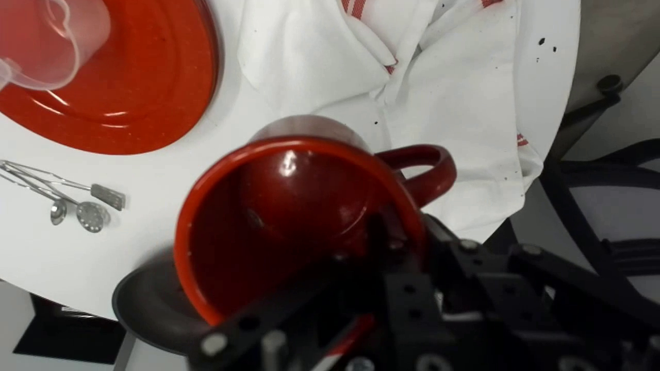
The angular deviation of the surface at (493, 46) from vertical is 67 degrees.
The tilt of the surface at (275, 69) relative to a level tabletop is 17 degrees.
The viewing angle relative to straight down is 39 degrees.
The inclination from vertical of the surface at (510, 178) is 76 degrees.
